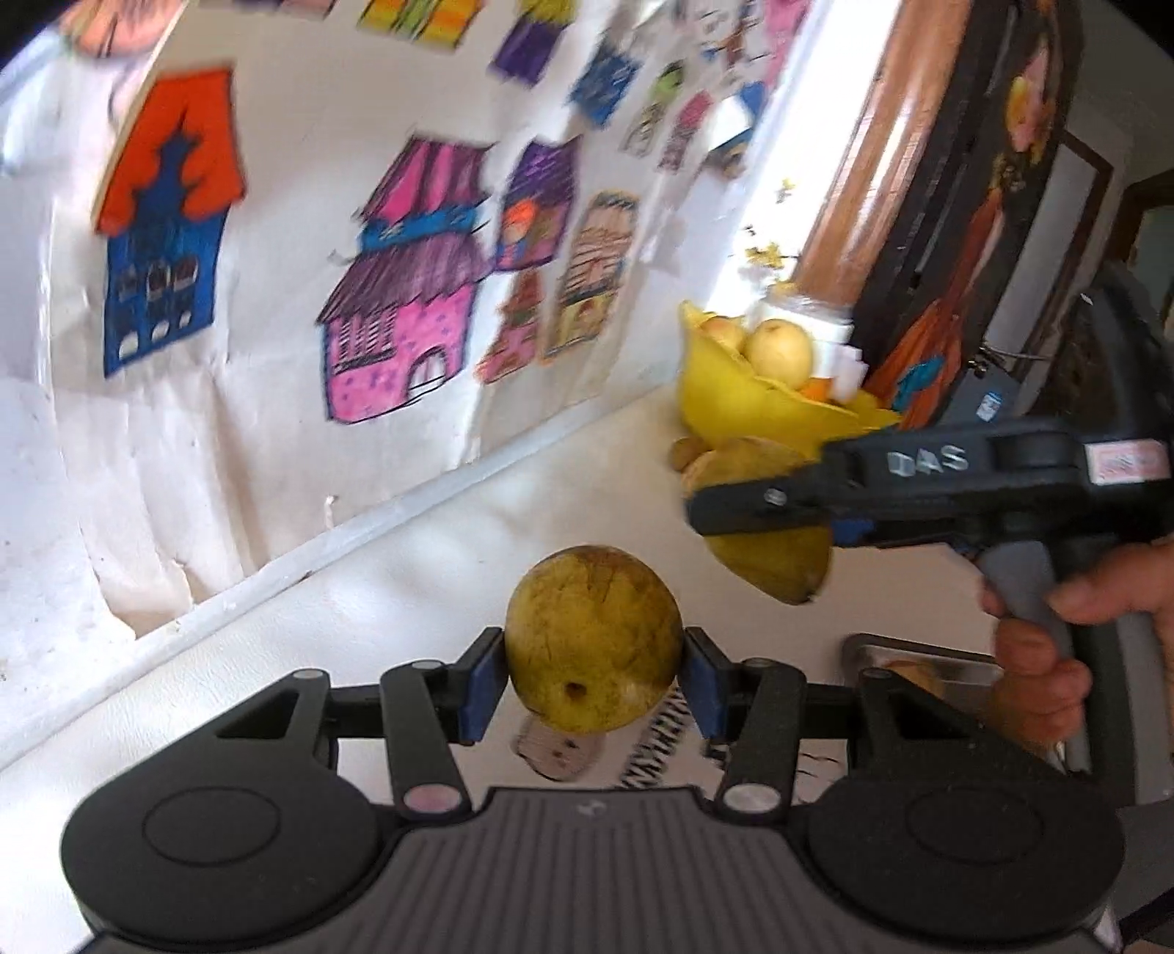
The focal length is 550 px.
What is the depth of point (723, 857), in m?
0.047
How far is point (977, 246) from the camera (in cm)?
78.0
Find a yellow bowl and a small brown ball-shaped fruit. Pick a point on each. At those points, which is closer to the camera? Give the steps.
Yellow bowl: pixel (723, 398), depth: about 41.9 cm
Small brown ball-shaped fruit: pixel (593, 624), depth: about 12.6 cm
Depths: 12.6 < 41.9
Closer: small brown ball-shaped fruit
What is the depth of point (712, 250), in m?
0.453
